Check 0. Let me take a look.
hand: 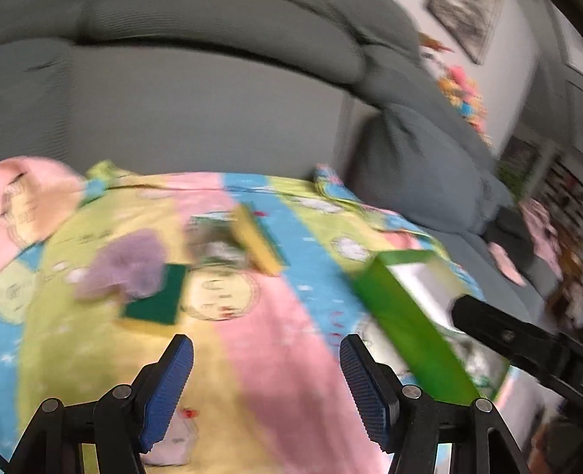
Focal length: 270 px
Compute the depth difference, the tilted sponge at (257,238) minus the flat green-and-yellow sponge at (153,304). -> 86 mm.
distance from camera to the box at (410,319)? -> 312 mm.
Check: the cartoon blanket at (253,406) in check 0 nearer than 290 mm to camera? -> Yes.
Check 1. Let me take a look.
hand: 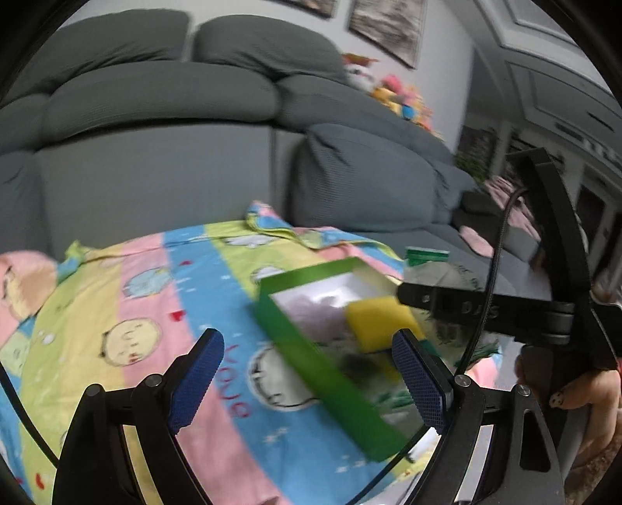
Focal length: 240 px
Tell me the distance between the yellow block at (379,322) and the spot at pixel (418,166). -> 870 mm.
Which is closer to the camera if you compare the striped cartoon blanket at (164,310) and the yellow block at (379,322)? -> The yellow block.
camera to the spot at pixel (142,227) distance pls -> 528 mm.
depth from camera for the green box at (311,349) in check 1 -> 237 mm.
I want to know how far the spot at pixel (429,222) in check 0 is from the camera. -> 843 mm.
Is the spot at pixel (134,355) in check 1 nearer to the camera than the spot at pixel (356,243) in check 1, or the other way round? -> The spot at pixel (134,355) in check 1.
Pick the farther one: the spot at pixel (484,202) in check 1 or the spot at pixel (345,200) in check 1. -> The spot at pixel (484,202) in check 1.
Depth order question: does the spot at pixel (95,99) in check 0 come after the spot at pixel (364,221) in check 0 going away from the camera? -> No.
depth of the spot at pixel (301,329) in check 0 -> 309 mm.
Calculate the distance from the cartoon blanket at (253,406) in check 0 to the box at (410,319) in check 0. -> 220 mm.
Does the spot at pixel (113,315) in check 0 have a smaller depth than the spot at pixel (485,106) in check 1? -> Yes.
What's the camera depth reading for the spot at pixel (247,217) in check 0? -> 326 mm.
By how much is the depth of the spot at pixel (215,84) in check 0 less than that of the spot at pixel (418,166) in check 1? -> 329 mm.
